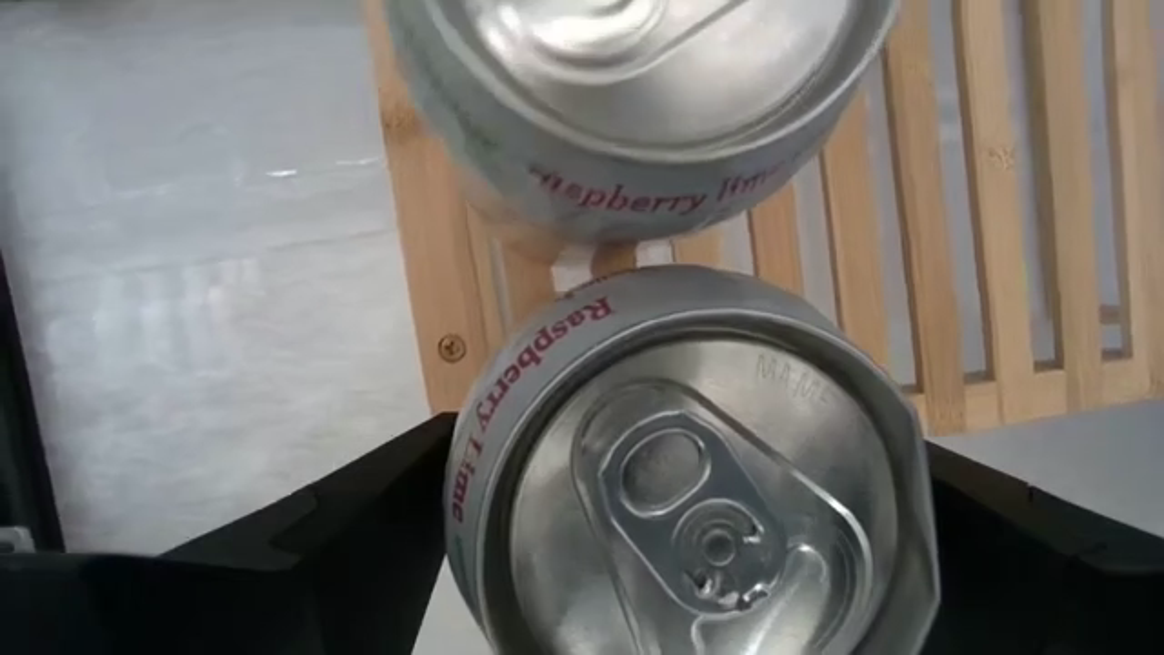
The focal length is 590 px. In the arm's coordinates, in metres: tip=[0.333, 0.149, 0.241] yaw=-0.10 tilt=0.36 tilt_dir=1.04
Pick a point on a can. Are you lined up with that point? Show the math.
Can: pixel (688, 512)
Where the gripper would land: (641, 436)
Offset right in the image ≈ -0.005 m (measured parallel to the ground, though from here the point appears right of the landing spot)
Offset up in the image ≈ 0.000 m
Image right, in the arm's axes = (cos(yaw), sin(yaw)) = (cos(-0.10), sin(-0.10)) = (0.995, -0.100)
Image up, in the arm's axes = (-sin(yaw), cos(yaw)) = (0.100, 0.995)
Move = offset right × image right + offset up × image up = -0.005 × (0.995, -0.100) + 0.000 × (0.100, 0.995) = (-0.005, 0.001) m
Target = tip + move = (0.333, 0.149) + (-0.005, 0.001) = (0.328, 0.150) m
Distance to move = √((-0.005)² + 0.001²) = 0.005 m
Lined up (within 0.02 m)? 0.005 < 0.02, so yes
